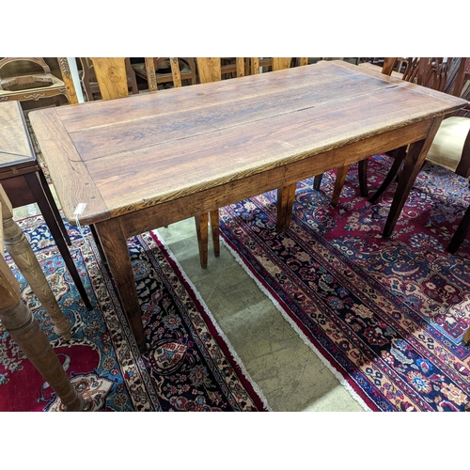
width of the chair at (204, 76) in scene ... 0.5 meters
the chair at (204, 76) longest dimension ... 1.0 meters
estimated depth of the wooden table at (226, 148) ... 1.6 meters
